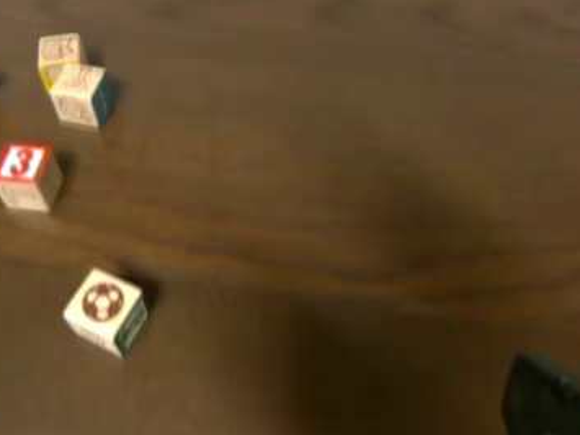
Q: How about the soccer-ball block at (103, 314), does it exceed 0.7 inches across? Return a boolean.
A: true
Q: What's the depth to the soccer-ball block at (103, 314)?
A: The depth is 27 centimeters.
